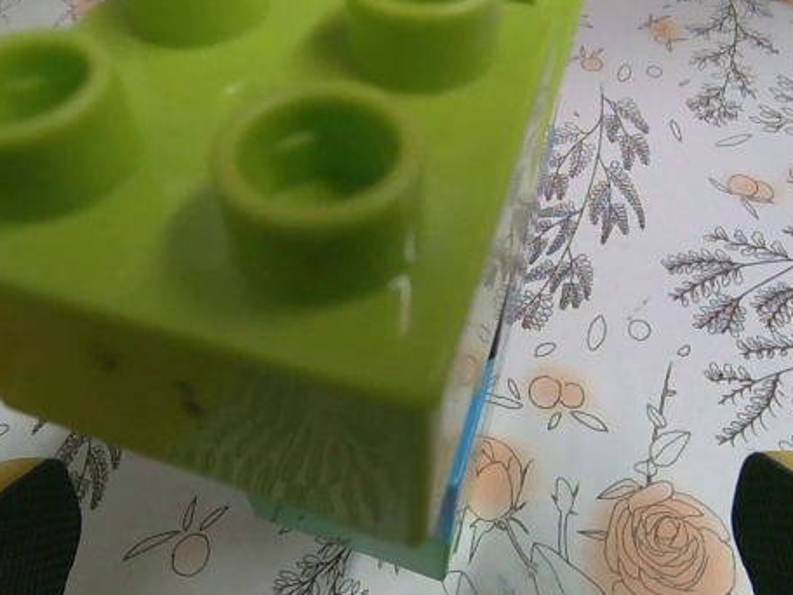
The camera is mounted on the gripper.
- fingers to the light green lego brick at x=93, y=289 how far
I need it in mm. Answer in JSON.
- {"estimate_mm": 68}
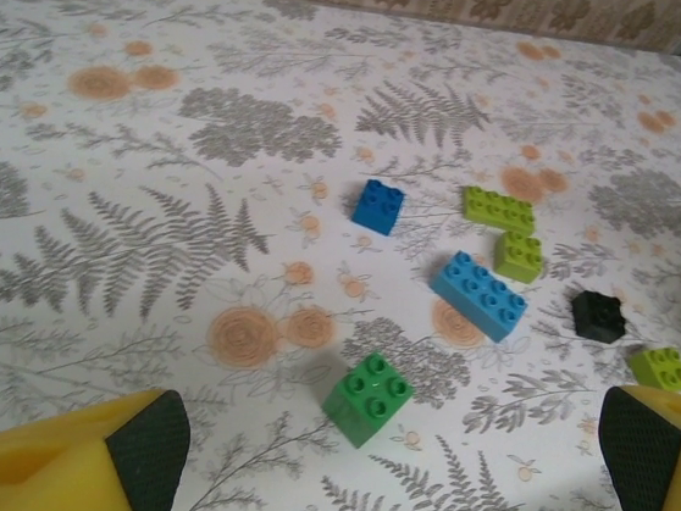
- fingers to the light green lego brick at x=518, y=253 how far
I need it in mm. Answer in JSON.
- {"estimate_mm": 292}
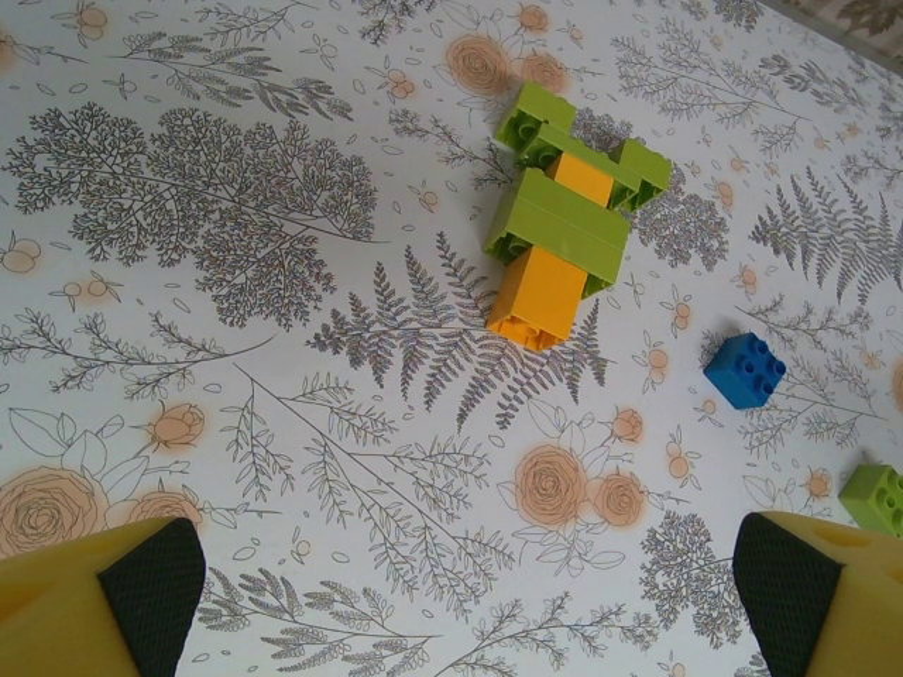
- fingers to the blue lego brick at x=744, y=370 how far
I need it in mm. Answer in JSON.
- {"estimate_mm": 273}
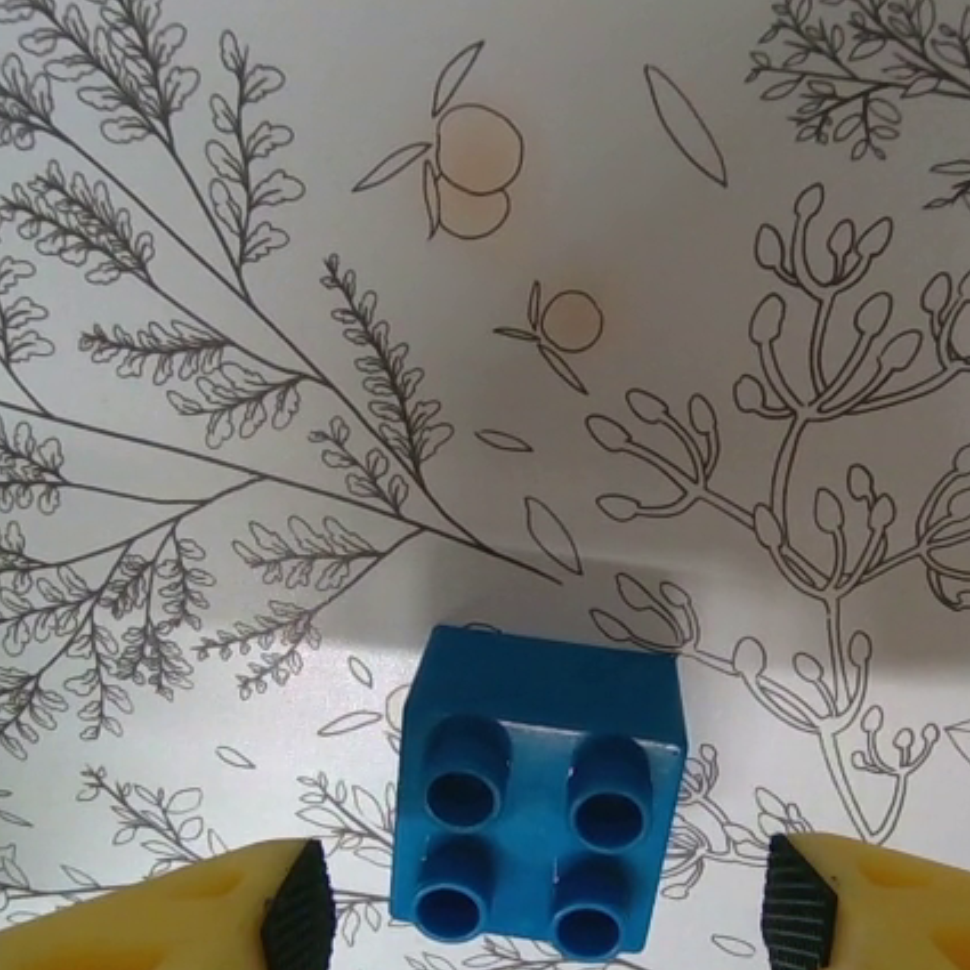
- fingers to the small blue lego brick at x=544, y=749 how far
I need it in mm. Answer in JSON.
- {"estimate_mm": 13}
